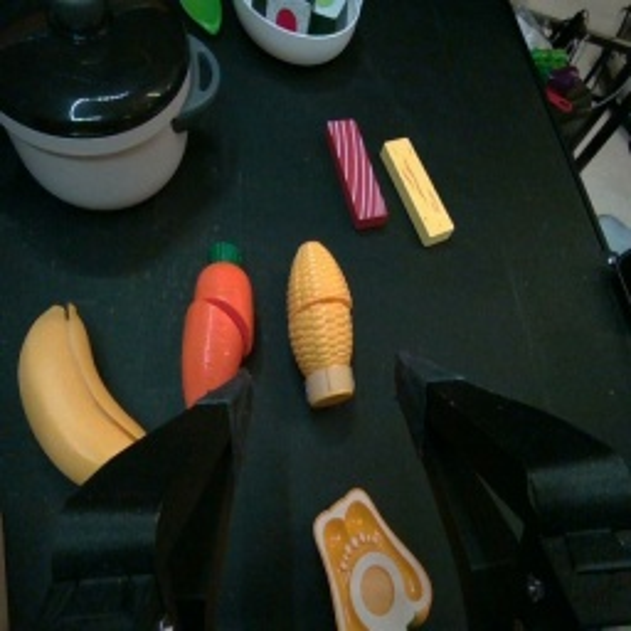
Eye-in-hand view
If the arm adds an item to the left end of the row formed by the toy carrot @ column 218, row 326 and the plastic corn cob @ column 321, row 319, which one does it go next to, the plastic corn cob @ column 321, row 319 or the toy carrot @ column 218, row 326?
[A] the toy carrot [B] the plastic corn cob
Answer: [A] the toy carrot
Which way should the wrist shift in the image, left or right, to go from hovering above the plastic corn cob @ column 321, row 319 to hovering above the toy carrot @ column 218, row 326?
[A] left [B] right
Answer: [A] left
